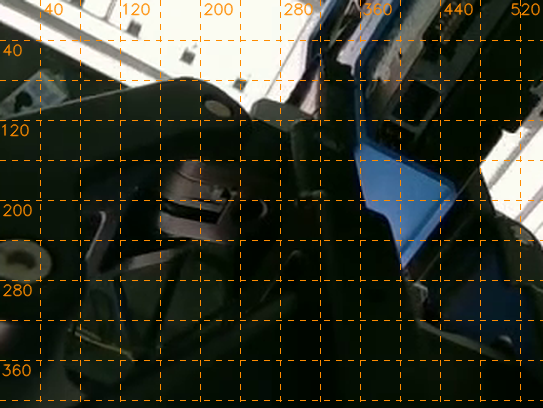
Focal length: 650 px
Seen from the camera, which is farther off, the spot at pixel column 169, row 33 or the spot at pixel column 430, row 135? The spot at pixel column 169, row 33.
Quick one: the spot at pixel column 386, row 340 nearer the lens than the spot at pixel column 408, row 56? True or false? True.
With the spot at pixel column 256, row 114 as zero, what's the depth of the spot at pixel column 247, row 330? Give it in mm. -38 mm.
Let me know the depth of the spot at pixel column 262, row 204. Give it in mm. 110 mm.
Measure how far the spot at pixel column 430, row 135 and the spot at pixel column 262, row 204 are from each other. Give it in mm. 35 mm.
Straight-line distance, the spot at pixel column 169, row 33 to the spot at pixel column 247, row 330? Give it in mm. 383 mm.
